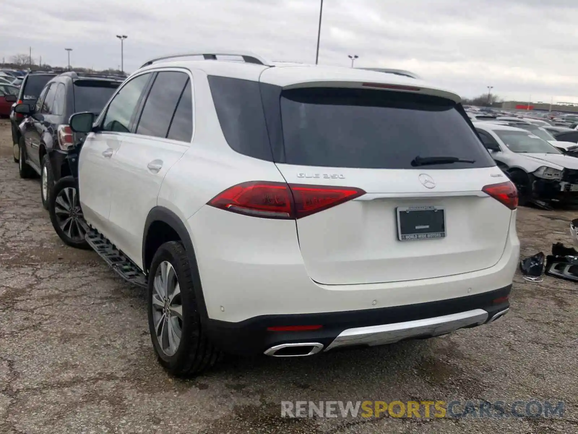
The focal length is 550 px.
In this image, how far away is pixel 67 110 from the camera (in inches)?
268

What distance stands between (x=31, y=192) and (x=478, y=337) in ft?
23.5

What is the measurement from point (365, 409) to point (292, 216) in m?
1.26

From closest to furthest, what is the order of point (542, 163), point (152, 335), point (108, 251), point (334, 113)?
point (334, 113)
point (152, 335)
point (108, 251)
point (542, 163)

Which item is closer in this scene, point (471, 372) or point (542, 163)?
point (471, 372)

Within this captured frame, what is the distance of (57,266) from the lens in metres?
5.17

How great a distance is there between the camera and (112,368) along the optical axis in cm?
330

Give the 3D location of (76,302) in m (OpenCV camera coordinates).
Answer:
(-1.67, 0.67, 4.33)

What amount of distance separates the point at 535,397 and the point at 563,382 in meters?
0.34

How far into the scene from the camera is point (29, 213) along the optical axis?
7.21 metres

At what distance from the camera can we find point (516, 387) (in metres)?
3.38

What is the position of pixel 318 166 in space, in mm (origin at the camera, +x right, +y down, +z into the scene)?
(140, -235, 2586)

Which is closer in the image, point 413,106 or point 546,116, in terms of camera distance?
point 413,106

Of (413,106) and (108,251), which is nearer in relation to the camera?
(413,106)

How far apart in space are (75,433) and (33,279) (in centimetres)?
247

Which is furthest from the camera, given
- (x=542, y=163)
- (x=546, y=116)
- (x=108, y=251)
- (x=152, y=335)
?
(x=546, y=116)

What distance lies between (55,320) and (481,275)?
2.92 meters

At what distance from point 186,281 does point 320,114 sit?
1.09m

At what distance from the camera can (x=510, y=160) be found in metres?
10.7

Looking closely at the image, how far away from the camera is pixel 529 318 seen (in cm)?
457

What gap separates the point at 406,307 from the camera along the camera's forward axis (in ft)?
8.93

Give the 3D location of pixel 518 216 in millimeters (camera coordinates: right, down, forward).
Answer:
(3932, -9, 9414)

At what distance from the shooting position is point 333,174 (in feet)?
8.48
